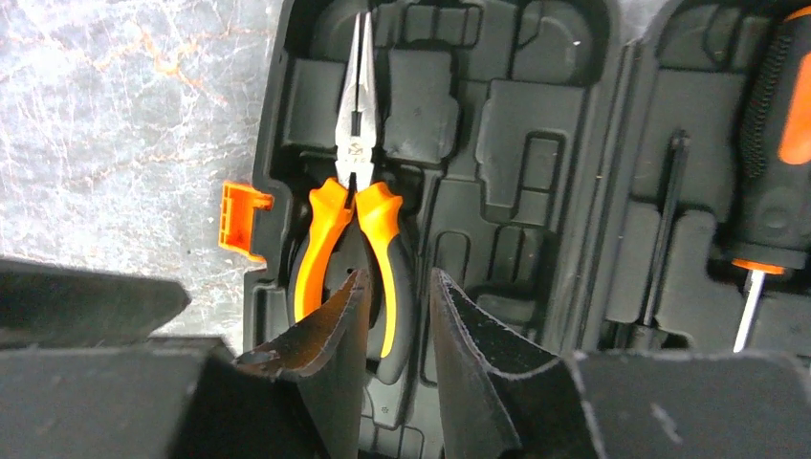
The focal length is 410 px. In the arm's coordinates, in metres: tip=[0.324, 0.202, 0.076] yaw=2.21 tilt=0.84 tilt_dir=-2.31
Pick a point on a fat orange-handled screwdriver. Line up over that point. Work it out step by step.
Fat orange-handled screwdriver: pixel (773, 229)
Going straight down, the gripper lands at: (419, 262)
Offset right in the picture ≈ 0.136 m
Offset up in the picture ≈ 0.017 m
Picture right, in the arm's axes = (cos(yaw), sin(yaw)) = (cos(2.21), sin(2.21)) = (-0.597, 0.803)
Picture up, in the arm's axes = (-sin(yaw), cos(yaw)) = (-0.803, -0.597)
Move = offset right · picture right + offset up · picture up = 0.136 · (-0.597, 0.803) + 0.017 · (-0.803, -0.597) = (-0.095, 0.099) m
Target = tip + move = (0.324, 0.202) + (-0.095, 0.099) = (0.229, 0.301) m
Distance to move = √((-0.095)² + 0.099²) = 0.137 m
Lined up to begin with (within 0.02 m)? 0.137 ≥ 0.02, so no
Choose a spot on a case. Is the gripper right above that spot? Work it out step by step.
Case: pixel (536, 109)
Going straight down, the gripper lands at: (419, 262)
Offset right in the picture ≈ 0.050 m
Offset up in the picture ≈ 0.065 m
Picture right, in the arm's axes = (cos(yaw), sin(yaw)) = (cos(2.21), sin(2.21)) = (-0.597, 0.803)
Picture up, in the arm's axes = (-sin(yaw), cos(yaw)) = (-0.803, -0.597)
Move = offset right · picture right + offset up · picture up = 0.050 · (-0.597, 0.803) + 0.065 · (-0.803, -0.597) = (-0.082, 0.001) m
Target = tip + move = (0.324, 0.202) + (-0.082, 0.001) = (0.242, 0.203) m
Distance to move = √((-0.082)² + 0.001²) = 0.082 m
Lined up (within 0.02 m)? 0.082 ≥ 0.02, so no
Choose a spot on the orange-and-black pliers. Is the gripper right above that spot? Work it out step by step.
Orange-and-black pliers: pixel (376, 203)
Going straight down, the gripper lands at: (419, 262)
Offset right in the picture ≈ -0.017 m
Offset up in the picture ≈ 0.028 m
Picture right, in the arm's axes = (cos(yaw), sin(yaw)) = (cos(2.21), sin(2.21)) = (-0.597, 0.803)
Picture up, in the arm's axes = (-sin(yaw), cos(yaw)) = (-0.803, -0.597)
Move = offset right · picture right + offset up · picture up = -0.017 · (-0.597, 0.803) + 0.028 · (-0.803, -0.597) = (-0.012, -0.030) m
Target = tip + move = (0.324, 0.202) + (-0.012, -0.030) = (0.312, 0.172) m
Distance to move = √((-0.012)² + (-0.030)²) = 0.032 m
Lined up (within 0.02 m)? 0.032 ≥ 0.02, so no
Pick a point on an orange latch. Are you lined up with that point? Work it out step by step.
Orange latch: pixel (243, 200)
Going straight down, the gripper lands at: (419, 262)
Offset right in the picture ≈ -0.098 m
Offset up in the picture ≈ 0.029 m
Picture right, in the arm's axes = (cos(yaw), sin(yaw)) = (cos(2.21), sin(2.21)) = (-0.597, 0.803)
Picture up, in the arm's axes = (-sin(yaw), cos(yaw)) = (-0.803, -0.597)
Move = offset right · picture right + offset up · picture up = -0.098 · (-0.597, 0.803) + 0.029 · (-0.803, -0.597) = (0.035, -0.096) m
Target = tip + move = (0.324, 0.202) + (0.035, -0.096) = (0.359, 0.106) m
Distance to move = √(0.035² + (-0.096)²) = 0.102 m
Lined up (within 0.02 m)? 0.102 ≥ 0.02, so no
